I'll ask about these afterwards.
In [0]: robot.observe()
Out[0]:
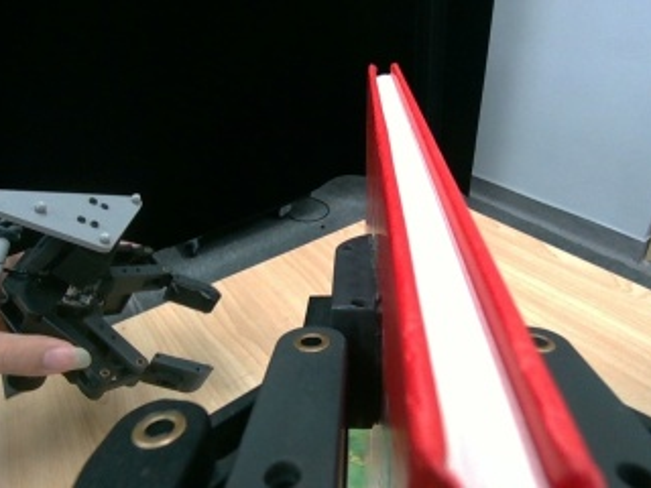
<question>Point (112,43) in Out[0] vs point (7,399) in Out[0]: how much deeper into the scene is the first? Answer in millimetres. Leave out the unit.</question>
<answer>737</answer>
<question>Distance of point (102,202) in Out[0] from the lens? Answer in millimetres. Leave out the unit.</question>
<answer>294</answer>
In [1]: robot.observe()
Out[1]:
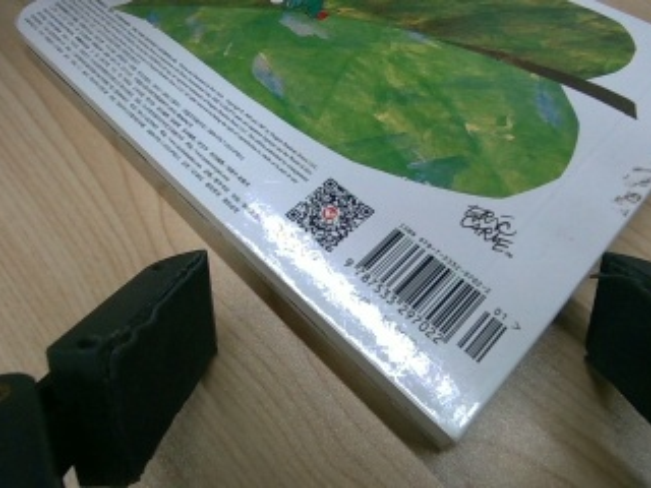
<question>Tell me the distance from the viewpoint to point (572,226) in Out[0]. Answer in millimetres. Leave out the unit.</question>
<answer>1561</answer>
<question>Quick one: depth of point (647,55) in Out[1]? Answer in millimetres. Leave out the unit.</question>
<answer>114</answer>
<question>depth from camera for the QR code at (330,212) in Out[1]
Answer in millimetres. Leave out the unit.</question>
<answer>101</answer>
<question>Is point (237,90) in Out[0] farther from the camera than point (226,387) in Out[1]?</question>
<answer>Yes.</answer>
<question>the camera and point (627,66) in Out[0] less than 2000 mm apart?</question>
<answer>Yes.</answer>
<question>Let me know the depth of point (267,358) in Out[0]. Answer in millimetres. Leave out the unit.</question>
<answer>394</answer>
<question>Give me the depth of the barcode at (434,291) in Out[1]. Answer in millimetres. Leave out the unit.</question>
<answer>90</answer>
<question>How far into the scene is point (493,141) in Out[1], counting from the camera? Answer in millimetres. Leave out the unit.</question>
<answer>105</answer>
